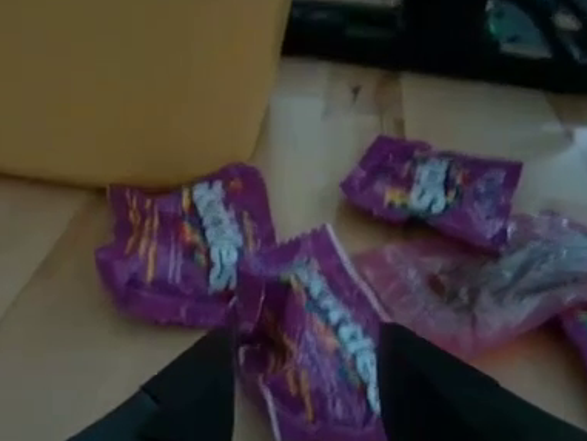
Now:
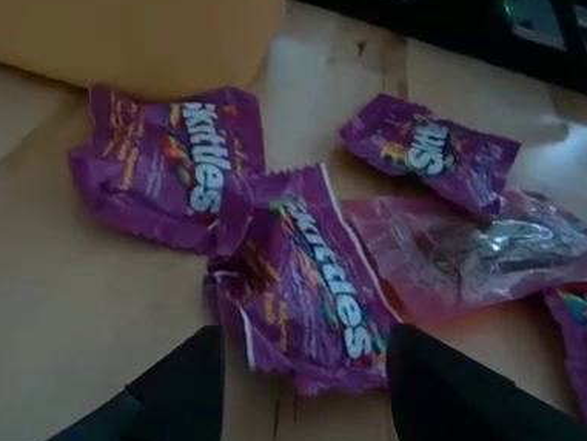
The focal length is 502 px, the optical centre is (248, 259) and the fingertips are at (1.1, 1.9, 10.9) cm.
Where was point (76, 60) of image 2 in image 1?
[91, 163]
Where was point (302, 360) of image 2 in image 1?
[329, 425]
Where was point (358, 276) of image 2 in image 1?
[375, 329]
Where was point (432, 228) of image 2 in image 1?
[443, 269]
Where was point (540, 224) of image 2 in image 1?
[551, 243]
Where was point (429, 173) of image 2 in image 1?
[432, 213]
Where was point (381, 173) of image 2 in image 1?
[387, 221]
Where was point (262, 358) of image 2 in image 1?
[288, 433]
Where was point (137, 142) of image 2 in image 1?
[155, 235]
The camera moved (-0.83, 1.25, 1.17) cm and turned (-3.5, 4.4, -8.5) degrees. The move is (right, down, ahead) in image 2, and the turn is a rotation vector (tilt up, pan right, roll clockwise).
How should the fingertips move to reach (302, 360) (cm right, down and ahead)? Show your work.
Same point in image 1: (329, 425)
Lens distortion: small
Without the rotation = (329, 425) rotated by (3.5, -4.4, 8.5) degrees = (266, 398)
Disparity in y = 398 - 360 = 38 px
Pixels from centre = 398 - 259 = 139 px
Depth = (focal length × move down - pixels from centre × move ahead) / disparity = (502 × 1.25 - 139 × 1.17) / 38 = (627.5 - 162.63) / 38 = 464.87 / 38 = 12.2 cm
Right of the camera = (x - centre x) × depth / focal length = (302 - 248) × 12.2 / 502 = 1.3 cm
Down from the camera = (y - centre y) × depth / focal length = (360 - 259) × 12.2 / 502 = 2.5 cm
From the fingertips = (right, down, depth) - fingertips = (1.3, 2.5, 12.2) - (1.1, 1.9, 10.9) = (0.2, 0.6, 1.3) cm
Would the fingertips close on that exact spot? maybe
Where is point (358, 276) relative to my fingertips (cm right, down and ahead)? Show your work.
Same point in image 1: (375, 329)
Lens distortion: small
Without the rotation = (375, 329) rotated by (3.5, -4.4, 8.5) degrees = (325, 312)
Disparity in y = 312 - 276 = 36 px
Pixels from centre = 312 - 259 = 53 px
Depth = (focal length × move down - pixels from centre × move ahead) / disparity = (502 × 1.25 - 53 × 1.17) / 36 = (627.5 - 62.01) / 36 = 565.49 / 36 = 15.7 cm
Right of the camera = (x - centre x) × depth / focal length = (358 - 248) × 15.7 / 502 = 3.4 cm
Down from the camera = (y - centre y) × depth / focal length = (276 - 259) × 15.7 / 502 = 0.5 cm
From the fingertips = (right, down, depth) - fingertips = (3.4, 0.5, 15.7) - (1.1, 1.9, 10.9) = (2.3, -1.4, 4.8) cm
Would the fingertips close on that exact spot? no
